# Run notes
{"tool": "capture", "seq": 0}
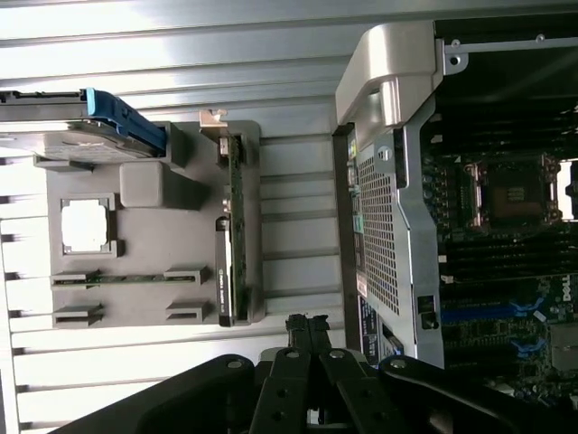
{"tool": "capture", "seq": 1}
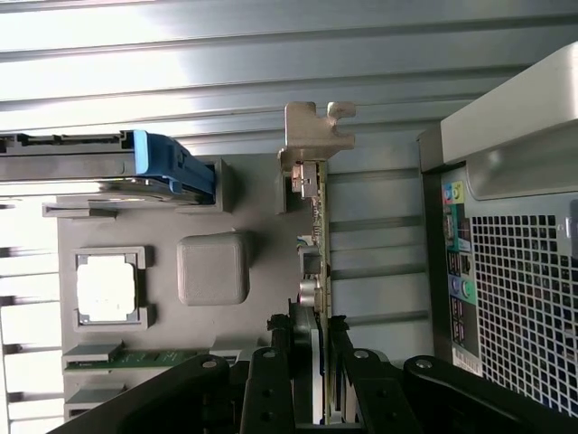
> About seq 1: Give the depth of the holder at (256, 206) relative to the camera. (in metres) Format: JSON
{"result_m": 0.29}
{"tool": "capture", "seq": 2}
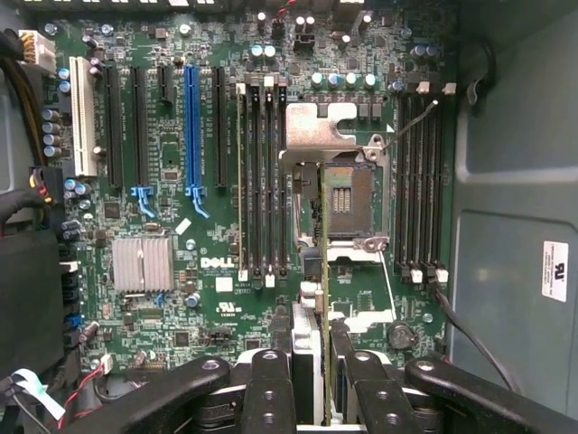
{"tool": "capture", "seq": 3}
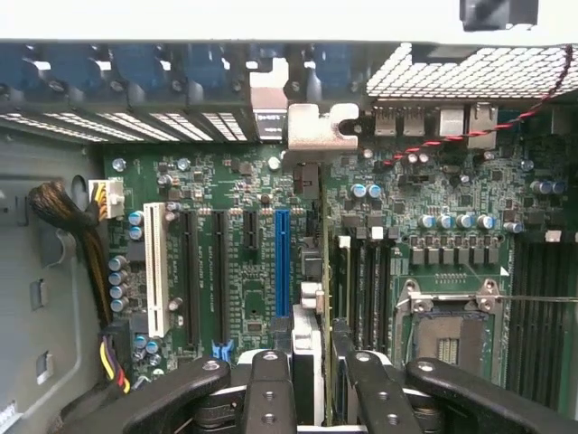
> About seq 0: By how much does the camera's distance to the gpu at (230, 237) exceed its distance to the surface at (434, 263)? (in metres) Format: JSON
{"result_m": 0.08}
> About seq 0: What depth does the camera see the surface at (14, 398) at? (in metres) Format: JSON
{"result_m": 0.38}
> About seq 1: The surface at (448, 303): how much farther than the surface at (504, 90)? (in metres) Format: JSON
{"result_m": 0.11}
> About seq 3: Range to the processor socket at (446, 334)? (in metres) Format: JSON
{"result_m": 0.24}
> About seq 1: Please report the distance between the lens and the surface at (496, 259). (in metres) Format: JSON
{"result_m": 0.21}
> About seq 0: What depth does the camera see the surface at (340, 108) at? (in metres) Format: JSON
{"result_m": 0.30}
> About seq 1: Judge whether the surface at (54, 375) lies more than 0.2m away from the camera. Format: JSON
{"result": true}
